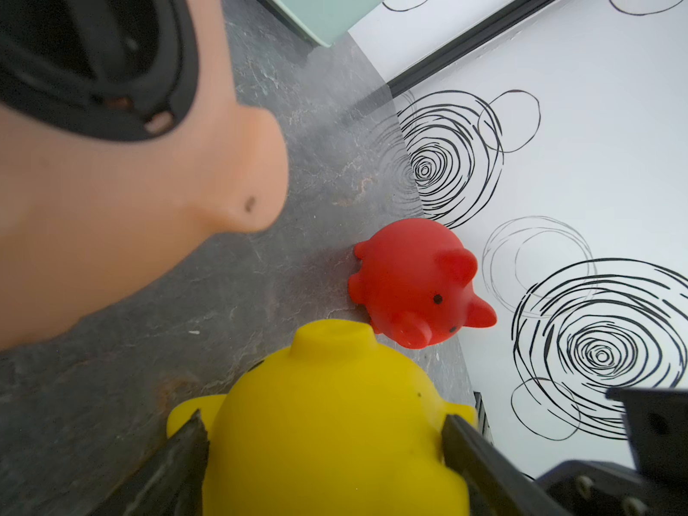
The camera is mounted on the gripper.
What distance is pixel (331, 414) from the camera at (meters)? 0.084 m
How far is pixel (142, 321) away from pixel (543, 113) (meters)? 0.774 m
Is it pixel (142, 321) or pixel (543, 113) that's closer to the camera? pixel (142, 321)
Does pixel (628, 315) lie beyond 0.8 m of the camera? no
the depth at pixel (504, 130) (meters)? 0.663 m
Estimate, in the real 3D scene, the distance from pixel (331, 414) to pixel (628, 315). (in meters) 0.728 m
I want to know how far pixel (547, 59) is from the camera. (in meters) 0.627 m
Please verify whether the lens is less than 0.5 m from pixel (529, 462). no
